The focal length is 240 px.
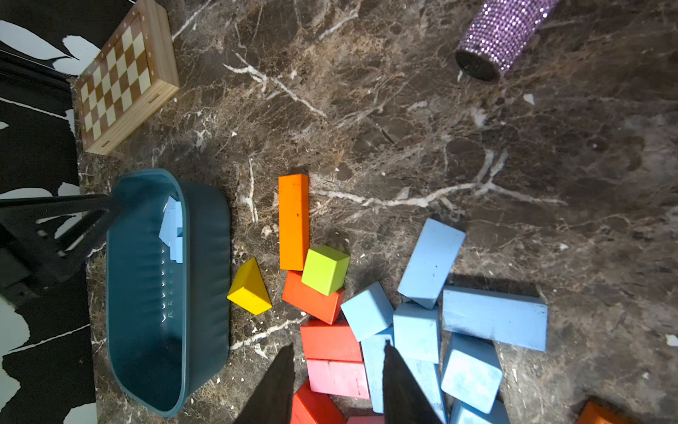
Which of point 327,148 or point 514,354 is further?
point 327,148

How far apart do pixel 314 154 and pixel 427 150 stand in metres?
0.108

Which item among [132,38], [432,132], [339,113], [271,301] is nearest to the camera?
[432,132]

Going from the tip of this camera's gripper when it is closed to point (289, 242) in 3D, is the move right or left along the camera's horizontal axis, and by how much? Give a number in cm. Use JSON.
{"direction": "left", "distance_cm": 4.8}

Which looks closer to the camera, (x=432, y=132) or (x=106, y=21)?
(x=432, y=132)

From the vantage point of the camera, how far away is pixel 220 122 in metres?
0.303

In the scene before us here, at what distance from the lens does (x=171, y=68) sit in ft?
1.101

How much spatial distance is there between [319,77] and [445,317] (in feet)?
0.760

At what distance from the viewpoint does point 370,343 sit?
0.662 ft

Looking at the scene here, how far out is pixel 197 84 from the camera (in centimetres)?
32.3

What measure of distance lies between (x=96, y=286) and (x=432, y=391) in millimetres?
610

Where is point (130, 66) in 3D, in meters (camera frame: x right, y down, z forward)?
(-0.296, -0.203, 0.342)

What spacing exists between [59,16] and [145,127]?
256mm

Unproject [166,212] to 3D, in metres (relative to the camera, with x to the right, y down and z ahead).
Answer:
(-0.233, -0.006, 0.327)

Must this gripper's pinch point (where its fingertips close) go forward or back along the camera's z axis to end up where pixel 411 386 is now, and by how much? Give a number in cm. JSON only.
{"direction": "back", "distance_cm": 2.5}

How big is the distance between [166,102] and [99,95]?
0.135 metres

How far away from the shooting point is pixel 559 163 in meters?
0.158

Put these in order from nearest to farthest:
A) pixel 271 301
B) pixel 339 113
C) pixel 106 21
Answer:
pixel 339 113 < pixel 271 301 < pixel 106 21

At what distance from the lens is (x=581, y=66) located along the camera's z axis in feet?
0.502

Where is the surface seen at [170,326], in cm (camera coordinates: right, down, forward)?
(-24.0, 14.7, 34.5)

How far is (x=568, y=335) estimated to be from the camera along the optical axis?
6.15 inches

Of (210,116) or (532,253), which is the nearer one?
(532,253)

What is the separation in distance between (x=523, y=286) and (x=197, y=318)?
289mm

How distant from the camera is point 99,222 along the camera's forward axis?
236mm

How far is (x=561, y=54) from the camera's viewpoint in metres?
0.157

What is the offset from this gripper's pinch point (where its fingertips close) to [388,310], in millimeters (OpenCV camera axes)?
(43, 21, 101)

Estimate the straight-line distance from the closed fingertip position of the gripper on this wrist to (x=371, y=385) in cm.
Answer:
13.7
